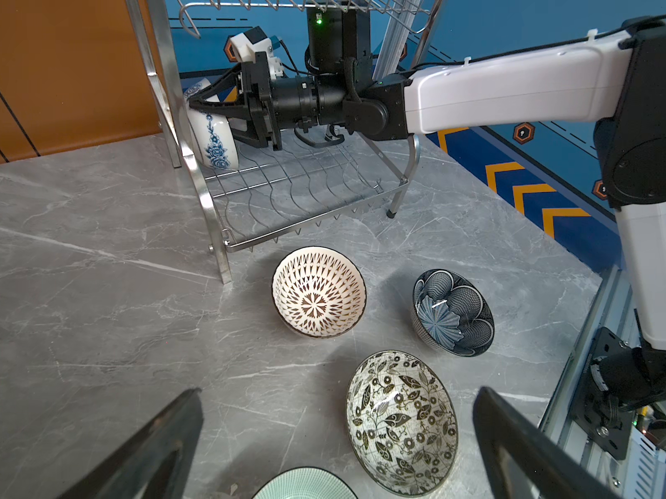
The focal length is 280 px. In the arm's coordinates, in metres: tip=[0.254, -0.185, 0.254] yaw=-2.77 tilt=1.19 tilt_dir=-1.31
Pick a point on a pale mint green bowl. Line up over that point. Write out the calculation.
Pale mint green bowl: at (302, 482)
Spot straight below the gripper: (280, 465)
Gap right in the picture ≈ 0.017 m
Gap up in the picture ≈ -0.013 m
Picture right, in the arm's axes = (cos(yaw), sin(yaw)) = (cos(-2.77), sin(-2.77)) = (-0.932, -0.363)
Picture up, in the arm's axes = (-sin(yaw), cos(yaw)) = (0.363, -0.932)
Move = gap right · picture right + gap up · picture up = 0.017 · (-0.932, -0.363) + (-0.013) · (0.363, -0.932) = (-0.021, 0.006) m
New position = tip + move = (0.254, -0.185) + (-0.021, 0.006) = (0.233, -0.179) m
Length of the move = √((-0.021)² + 0.006²) = 0.022 m
Already lined up (within 0.02 m)? 0.022 ≥ 0.02, so no
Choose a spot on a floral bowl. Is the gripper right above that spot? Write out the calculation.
Floral bowl: at (399, 409)
Spot straight below the gripper: (280, 465)
Gap right in the picture ≈ 0.128 m
Gap up in the picture ≈ 0.049 m
Picture right, in the arm's axes = (cos(yaw), sin(yaw)) = (cos(-2.77), sin(-2.77)) = (-0.932, -0.363)
Picture up, in the arm's axes = (-sin(yaw), cos(yaw)) = (0.363, -0.932)
Move = gap right · picture right + gap up · picture up = 0.128 · (-0.932, -0.363) + 0.049 · (0.363, -0.932) = (-0.102, -0.092) m
New position = tip + move = (0.254, -0.185) + (-0.102, -0.092) = (0.152, -0.277) m
Length of the move = √((-0.102)² + (-0.092)²) = 0.137 m
Lined up (within 0.02 m)? 0.137 ≥ 0.02, so no
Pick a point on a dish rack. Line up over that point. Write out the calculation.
Dish rack: at (288, 188)
Spot straight below the gripper: (280, 465)
Gap right in the picture ≈ -0.035 m, ignoring height (the point only appears right of the landing spot because of the viewpoint)
Gap up in the picture ≈ 0.374 m
Picture right, in the arm's axes = (cos(yaw), sin(yaw)) = (cos(-2.77), sin(-2.77)) = (-0.932, -0.363)
Picture up, in the arm's axes = (-sin(yaw), cos(yaw)) = (0.363, -0.932)
Move = gap right · picture right + gap up · picture up = -0.035 · (-0.932, -0.363) + 0.374 · (0.363, -0.932) = (0.168, -0.336) m
New position = tip + move = (0.254, -0.185) + (0.168, -0.336) = (0.422, -0.521) m
Length of the move = √(0.168² + (-0.336)²) = 0.376 m
Already lined up (within 0.02 m)? 0.376 ≥ 0.02, so no
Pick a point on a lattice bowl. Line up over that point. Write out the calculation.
Lattice bowl: at (319, 285)
Spot straight below the gripper: (280, 465)
Gap right in the picture ≈ 0.027 m
Gap up in the picture ≈ 0.185 m
Picture right, in the arm's axes = (cos(yaw), sin(yaw)) = (cos(-2.77), sin(-2.77)) = (-0.932, -0.363)
Picture up, in the arm's axes = (-sin(yaw), cos(yaw)) = (0.363, -0.932)
Move = gap right · picture right + gap up · picture up = 0.027 · (-0.932, -0.363) + 0.185 · (0.363, -0.932) = (0.042, -0.182) m
New position = tip + move = (0.254, -0.185) + (0.042, -0.182) = (0.296, -0.367) m
Length of the move = √(0.042² + (-0.182)²) = 0.187 m
Already lined up (within 0.02 m)? 0.187 ≥ 0.02, so no
